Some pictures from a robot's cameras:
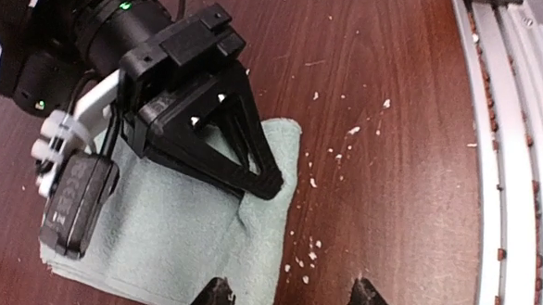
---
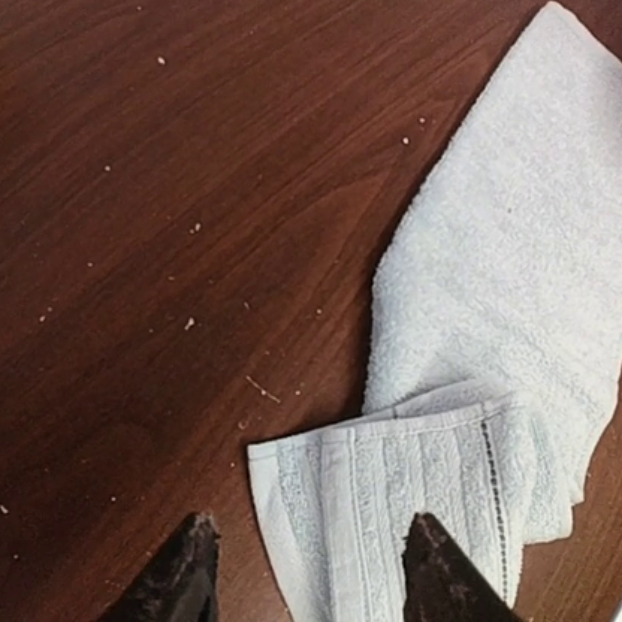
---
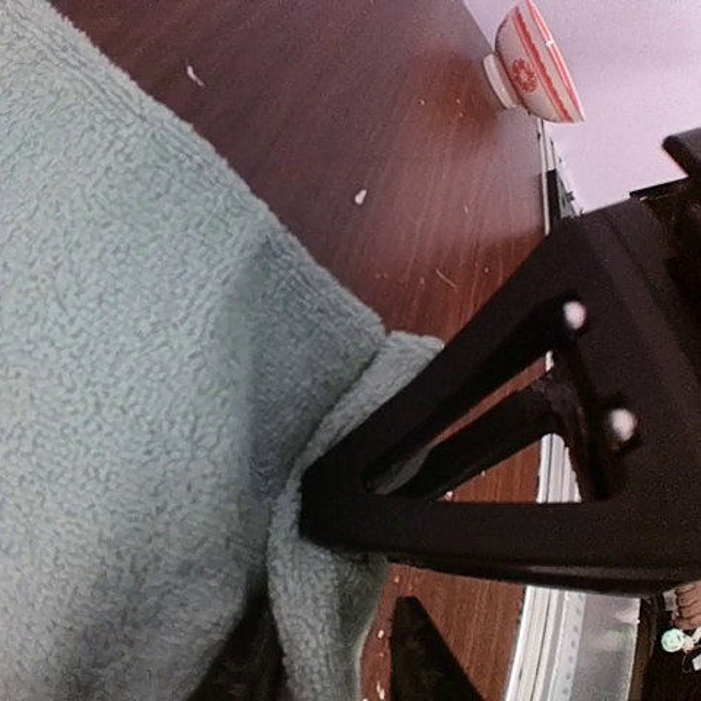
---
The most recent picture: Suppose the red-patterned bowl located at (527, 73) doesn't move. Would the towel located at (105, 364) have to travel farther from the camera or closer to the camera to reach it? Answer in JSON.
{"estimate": "farther"}
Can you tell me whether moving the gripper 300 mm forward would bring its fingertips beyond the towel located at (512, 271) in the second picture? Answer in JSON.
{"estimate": true}
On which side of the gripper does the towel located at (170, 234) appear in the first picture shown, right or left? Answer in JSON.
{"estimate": "left"}
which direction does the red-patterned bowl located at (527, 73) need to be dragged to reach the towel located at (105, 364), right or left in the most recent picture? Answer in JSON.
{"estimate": "left"}
